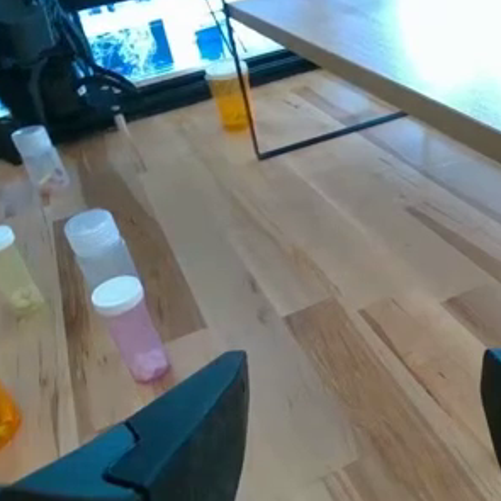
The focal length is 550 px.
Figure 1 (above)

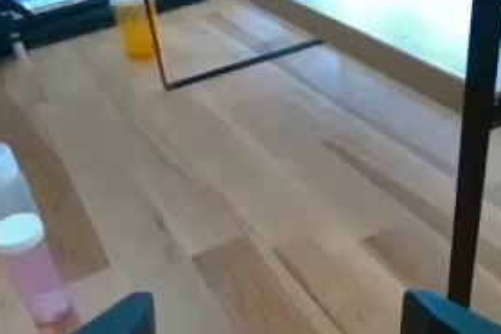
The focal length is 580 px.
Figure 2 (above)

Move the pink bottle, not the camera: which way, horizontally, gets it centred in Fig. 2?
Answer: Right
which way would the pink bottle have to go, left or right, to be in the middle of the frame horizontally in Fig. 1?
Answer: Right
